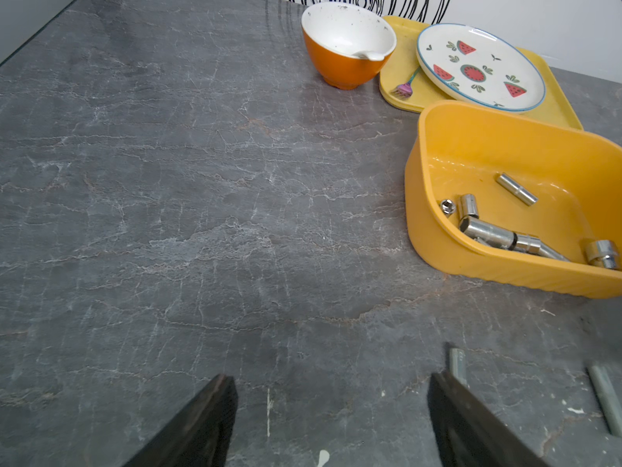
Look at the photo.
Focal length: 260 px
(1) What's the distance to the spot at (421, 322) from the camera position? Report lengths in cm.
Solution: 21 centimeters.
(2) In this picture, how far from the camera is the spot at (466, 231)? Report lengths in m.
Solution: 0.24 meters.
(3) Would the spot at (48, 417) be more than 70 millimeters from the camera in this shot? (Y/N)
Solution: Y.
